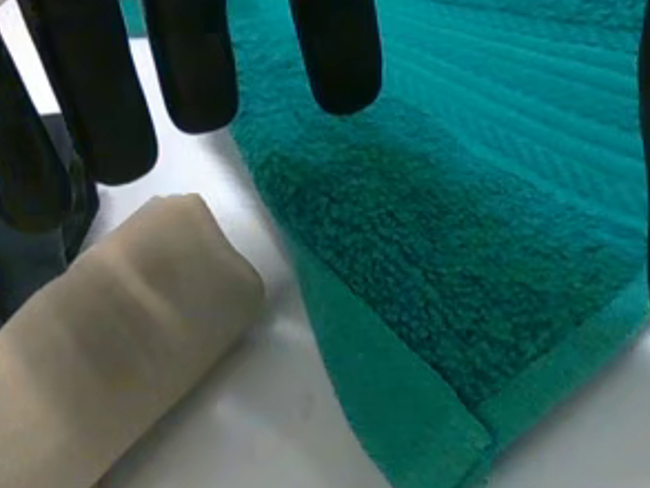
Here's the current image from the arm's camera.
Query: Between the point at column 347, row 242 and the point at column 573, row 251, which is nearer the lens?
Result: point at column 573, row 251
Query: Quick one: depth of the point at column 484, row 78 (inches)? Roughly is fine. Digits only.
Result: 8
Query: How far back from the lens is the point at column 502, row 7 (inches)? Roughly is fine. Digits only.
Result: 9
